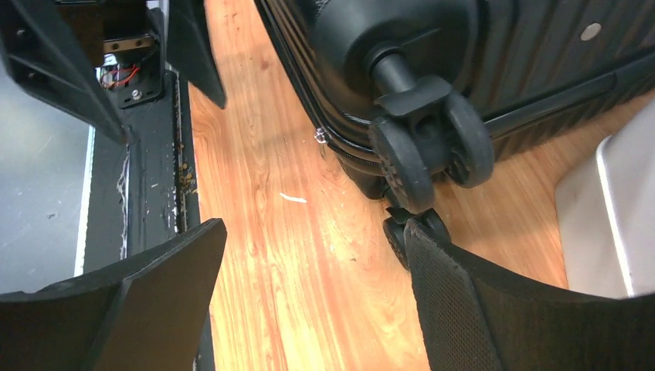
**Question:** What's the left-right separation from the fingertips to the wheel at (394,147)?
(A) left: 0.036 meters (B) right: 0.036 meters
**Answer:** B

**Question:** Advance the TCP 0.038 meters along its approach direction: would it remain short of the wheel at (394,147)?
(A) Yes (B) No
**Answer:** B

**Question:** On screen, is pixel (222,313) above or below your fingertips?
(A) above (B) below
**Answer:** B

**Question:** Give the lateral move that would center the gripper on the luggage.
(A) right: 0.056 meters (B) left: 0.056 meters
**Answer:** A

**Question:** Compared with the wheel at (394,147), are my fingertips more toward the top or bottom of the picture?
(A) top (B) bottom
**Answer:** B

